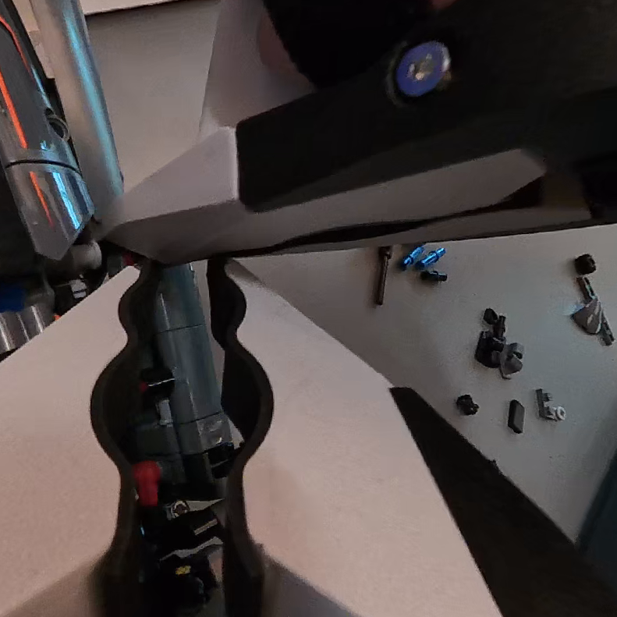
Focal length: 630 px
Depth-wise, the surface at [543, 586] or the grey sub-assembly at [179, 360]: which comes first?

the surface at [543, 586]

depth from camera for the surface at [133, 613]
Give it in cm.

about 13 centimetres

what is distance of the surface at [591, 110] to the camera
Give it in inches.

about 3 inches

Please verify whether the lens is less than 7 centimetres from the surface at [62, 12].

no

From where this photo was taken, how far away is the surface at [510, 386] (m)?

about 0.37 metres

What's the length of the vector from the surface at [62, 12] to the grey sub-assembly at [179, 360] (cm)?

about 9 centimetres

